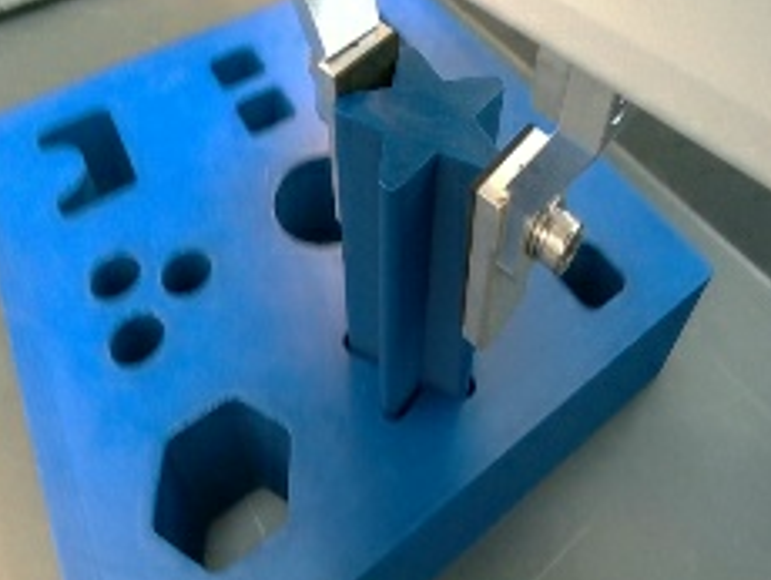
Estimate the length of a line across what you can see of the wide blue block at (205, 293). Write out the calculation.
Actual size ≈ 23.6 cm
Edge pixels: (35, 104), (447, 562)
Size in pixels = √((447 - 35)² + (562 - 104)²) = 616 px
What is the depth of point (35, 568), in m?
0.192
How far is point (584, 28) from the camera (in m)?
0.077
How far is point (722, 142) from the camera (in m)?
0.070
